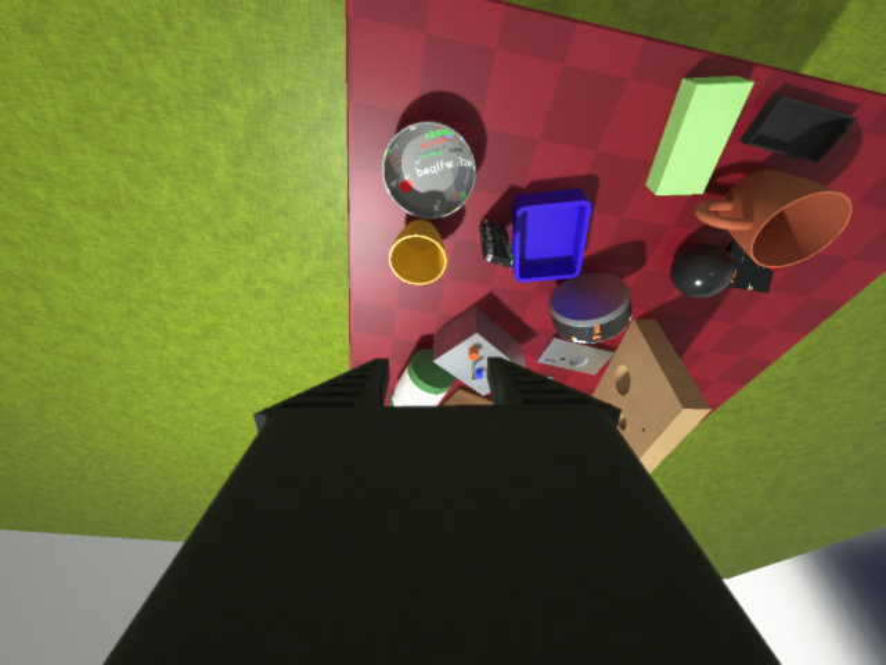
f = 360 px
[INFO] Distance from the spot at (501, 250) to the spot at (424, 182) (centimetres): 10 cm
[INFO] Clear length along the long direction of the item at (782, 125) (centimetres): 7 cm
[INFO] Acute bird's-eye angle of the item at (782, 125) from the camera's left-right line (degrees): 12°
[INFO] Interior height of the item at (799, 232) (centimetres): 7 cm
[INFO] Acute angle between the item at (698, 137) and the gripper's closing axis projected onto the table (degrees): 88°
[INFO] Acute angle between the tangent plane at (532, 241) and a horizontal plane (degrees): 0°
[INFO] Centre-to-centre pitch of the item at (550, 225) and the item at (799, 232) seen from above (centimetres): 20 cm
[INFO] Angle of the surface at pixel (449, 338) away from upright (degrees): 0°
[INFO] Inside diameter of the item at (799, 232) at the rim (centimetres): 7 cm
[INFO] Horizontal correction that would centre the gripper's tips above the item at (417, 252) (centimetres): 9 cm
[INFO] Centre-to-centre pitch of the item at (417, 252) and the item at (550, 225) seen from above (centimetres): 13 cm
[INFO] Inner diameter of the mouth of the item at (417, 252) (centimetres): 5 cm
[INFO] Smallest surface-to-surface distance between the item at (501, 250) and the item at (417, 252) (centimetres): 4 cm
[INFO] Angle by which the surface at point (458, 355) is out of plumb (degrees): 89°
